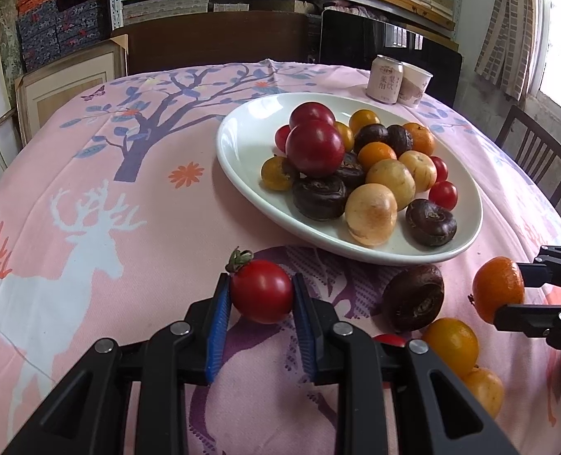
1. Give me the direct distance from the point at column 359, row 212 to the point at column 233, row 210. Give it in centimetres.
About 9.1 cm
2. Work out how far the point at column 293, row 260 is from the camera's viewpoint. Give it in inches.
About 6.4 in
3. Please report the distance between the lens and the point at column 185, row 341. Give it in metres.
About 0.073 m
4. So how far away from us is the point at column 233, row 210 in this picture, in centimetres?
About 18.7 cm
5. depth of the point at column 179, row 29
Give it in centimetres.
About 77.1 cm
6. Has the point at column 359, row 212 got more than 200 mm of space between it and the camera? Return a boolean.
False
